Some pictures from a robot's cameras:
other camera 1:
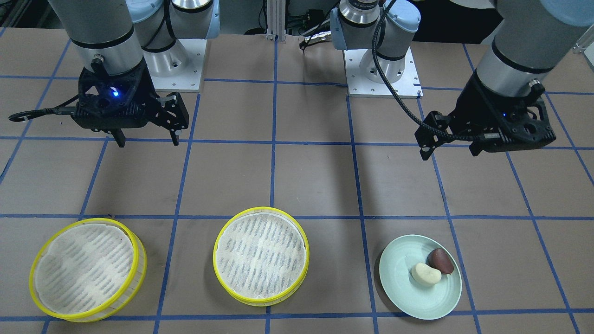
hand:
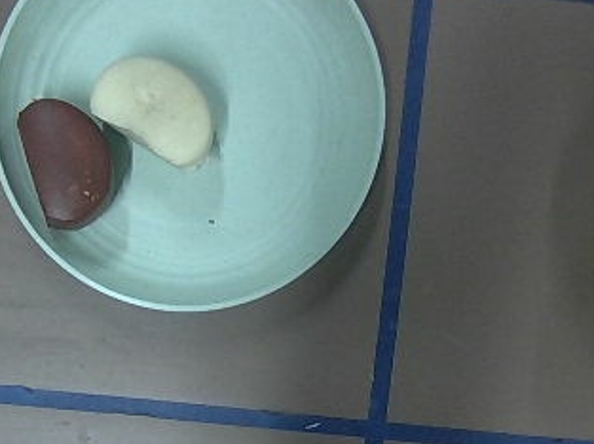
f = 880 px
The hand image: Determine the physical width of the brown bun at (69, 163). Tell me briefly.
Somewhere near 4.1 centimeters.
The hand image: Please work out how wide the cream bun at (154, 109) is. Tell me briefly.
Something like 4.2 centimeters.
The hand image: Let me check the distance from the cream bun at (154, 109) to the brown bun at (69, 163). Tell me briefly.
It's about 5.0 centimeters.
